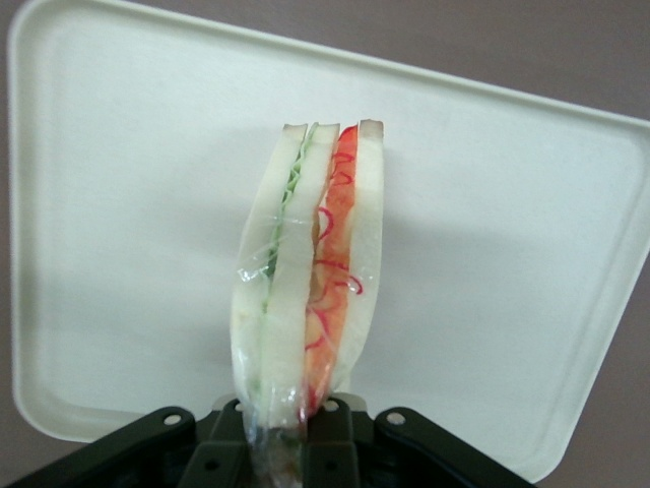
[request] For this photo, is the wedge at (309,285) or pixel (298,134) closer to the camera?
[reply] The wedge at (309,285).
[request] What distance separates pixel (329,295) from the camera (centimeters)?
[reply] Around 12.0 cm.
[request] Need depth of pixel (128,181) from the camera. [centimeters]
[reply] Around 22.5 cm.
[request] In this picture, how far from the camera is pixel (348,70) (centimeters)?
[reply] Around 21.9 cm.
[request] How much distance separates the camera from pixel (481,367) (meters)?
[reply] Around 0.275 m.
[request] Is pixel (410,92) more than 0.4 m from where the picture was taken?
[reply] No.
